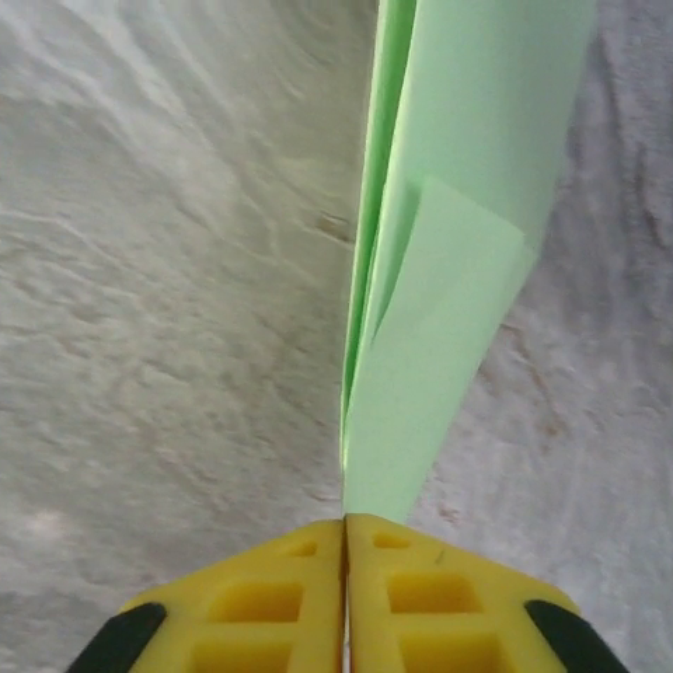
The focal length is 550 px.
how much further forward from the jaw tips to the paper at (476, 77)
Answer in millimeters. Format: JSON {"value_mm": 85}
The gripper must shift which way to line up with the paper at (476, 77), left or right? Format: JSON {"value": "right"}
